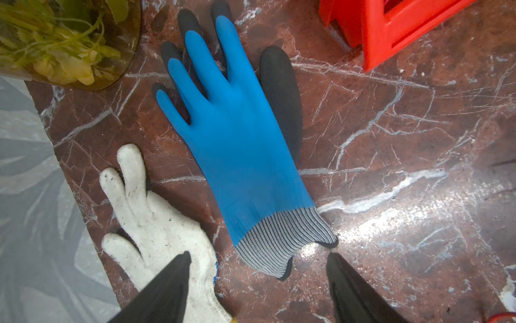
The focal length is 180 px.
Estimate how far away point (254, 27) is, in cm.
16.8
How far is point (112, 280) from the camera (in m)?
0.23
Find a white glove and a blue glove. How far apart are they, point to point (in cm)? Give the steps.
White glove: at (156, 224), depth ≈ 19.0 cm
Blue glove: at (237, 134), depth ≈ 15.1 cm
Offset across the image ≈ 12.2 cm
Depth offset = 19.0 - 15.1 = 3.9 cm
Total distance = √(offset across the image² + depth offset²) = √(12.2² + 3.9²) = 12.8 cm
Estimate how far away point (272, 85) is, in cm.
15.5
